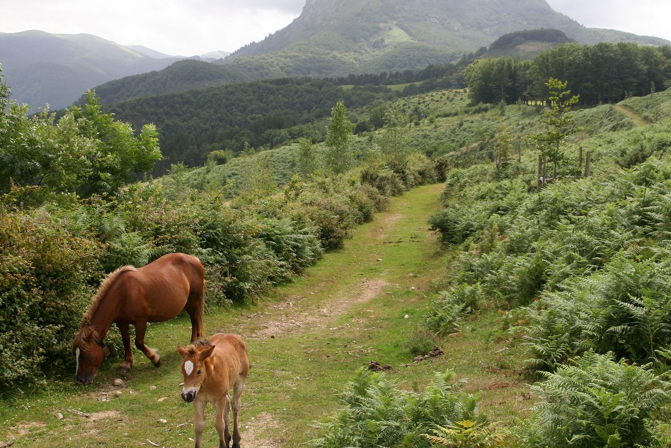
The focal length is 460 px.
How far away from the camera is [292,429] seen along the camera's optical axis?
24.2 feet

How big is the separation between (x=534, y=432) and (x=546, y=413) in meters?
0.23

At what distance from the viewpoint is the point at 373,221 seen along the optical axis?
97.7ft

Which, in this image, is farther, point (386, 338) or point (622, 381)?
point (386, 338)

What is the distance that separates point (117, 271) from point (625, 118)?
54153 millimetres

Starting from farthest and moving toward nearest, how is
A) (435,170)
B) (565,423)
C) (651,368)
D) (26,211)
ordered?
(435,170)
(26,211)
(651,368)
(565,423)

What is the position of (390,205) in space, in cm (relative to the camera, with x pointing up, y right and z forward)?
(143, 420, 3491)

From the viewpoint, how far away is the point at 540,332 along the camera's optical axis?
8.03 m

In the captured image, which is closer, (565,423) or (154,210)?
(565,423)

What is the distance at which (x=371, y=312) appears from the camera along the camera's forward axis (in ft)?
49.1

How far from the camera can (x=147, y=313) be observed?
942 centimetres

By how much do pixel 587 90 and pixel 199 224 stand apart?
81.2 metres

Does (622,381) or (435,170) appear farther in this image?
(435,170)

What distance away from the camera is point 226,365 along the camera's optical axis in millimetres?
6298

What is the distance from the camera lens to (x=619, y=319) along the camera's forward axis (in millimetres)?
6855

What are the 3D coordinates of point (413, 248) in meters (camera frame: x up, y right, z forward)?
(-1.20, 3.96, 23.21)

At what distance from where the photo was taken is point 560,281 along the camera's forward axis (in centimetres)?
1025

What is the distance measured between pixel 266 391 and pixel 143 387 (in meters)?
2.32

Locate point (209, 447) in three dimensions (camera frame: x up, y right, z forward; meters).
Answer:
(-3.23, -1.83, 6.81)

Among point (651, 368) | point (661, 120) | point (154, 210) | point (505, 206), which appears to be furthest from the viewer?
point (661, 120)

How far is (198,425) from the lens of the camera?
5.95 meters

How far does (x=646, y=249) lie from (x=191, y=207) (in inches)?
492

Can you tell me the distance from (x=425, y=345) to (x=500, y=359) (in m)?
2.36
